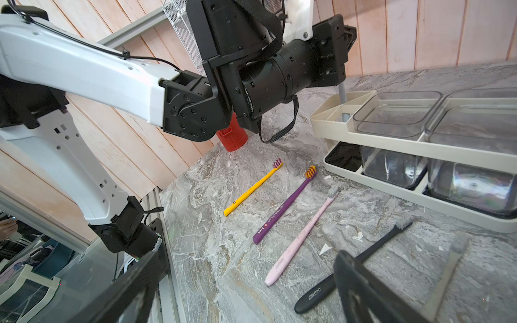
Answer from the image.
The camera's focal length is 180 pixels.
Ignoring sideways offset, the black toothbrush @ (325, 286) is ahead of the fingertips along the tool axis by 7.4 cm.
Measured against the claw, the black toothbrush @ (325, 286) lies right.
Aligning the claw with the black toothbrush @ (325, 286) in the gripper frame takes 9.7 cm to the right and 14.6 cm down.
